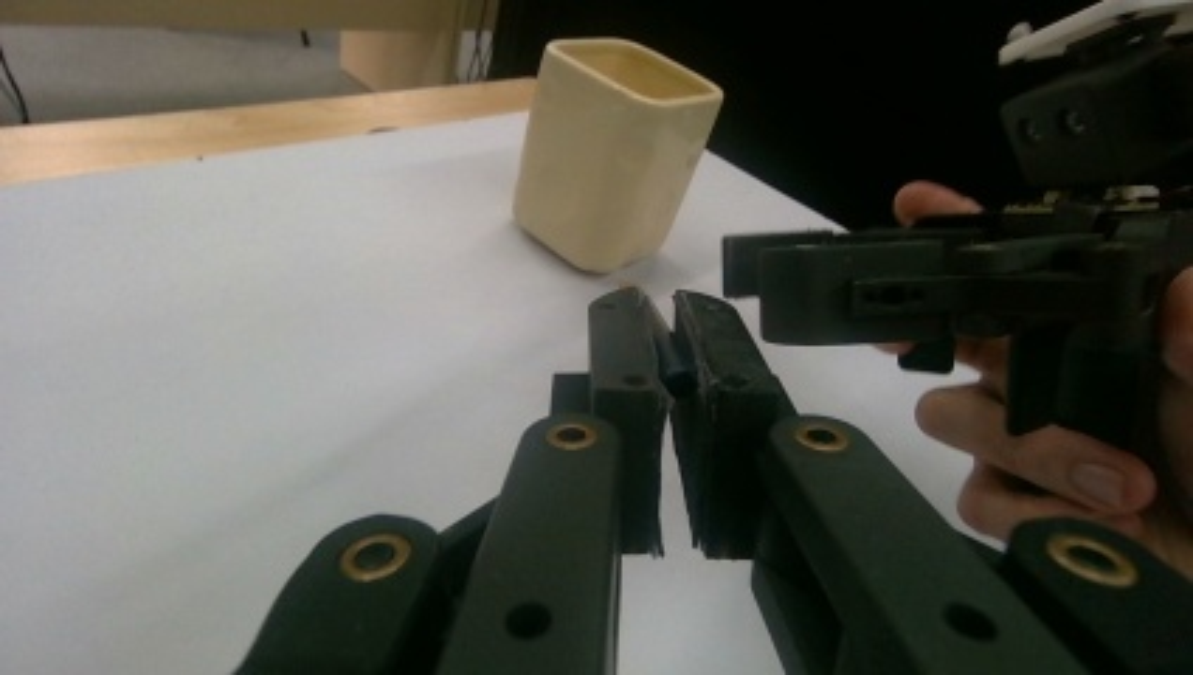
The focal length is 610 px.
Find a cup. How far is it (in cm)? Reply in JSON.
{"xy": [623, 108], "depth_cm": 30.2}
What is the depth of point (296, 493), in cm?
21.6
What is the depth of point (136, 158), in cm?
36.7
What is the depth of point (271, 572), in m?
0.194
